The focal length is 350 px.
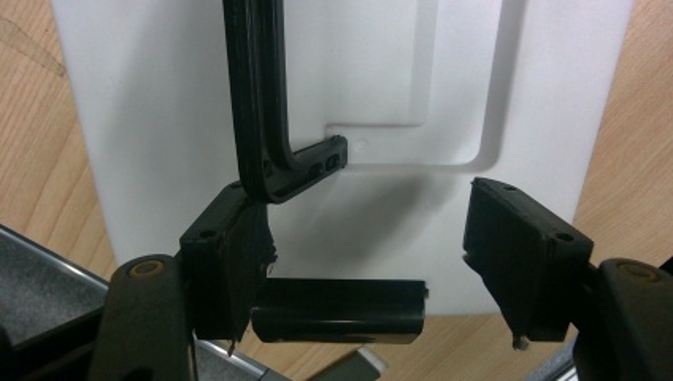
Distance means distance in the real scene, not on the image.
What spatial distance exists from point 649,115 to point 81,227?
0.250 metres

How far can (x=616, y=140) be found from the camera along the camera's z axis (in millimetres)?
141

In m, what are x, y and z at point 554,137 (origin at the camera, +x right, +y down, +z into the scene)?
(0.074, -0.018, 0.117)

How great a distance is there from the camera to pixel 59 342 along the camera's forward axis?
0.060 m

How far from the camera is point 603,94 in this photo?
0.112 meters

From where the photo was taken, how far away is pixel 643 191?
0.148m

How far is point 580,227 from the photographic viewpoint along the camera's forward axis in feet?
0.505

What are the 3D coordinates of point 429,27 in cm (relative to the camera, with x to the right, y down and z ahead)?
(2.9, -5.2, 10.9)

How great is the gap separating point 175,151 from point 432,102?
91 millimetres

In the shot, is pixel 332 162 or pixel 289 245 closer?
pixel 332 162

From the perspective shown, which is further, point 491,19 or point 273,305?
point 273,305

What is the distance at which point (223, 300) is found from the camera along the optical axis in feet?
0.233

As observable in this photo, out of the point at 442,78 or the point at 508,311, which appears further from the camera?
the point at 442,78

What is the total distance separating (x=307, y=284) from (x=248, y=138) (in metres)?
0.084

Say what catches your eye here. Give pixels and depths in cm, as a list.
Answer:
- handle (261, 102): 6.8 cm
- black latch (340, 310): 13.4 cm

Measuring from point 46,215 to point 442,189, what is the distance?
17.6cm

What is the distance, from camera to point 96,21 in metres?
0.107

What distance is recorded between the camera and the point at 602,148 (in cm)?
14.2
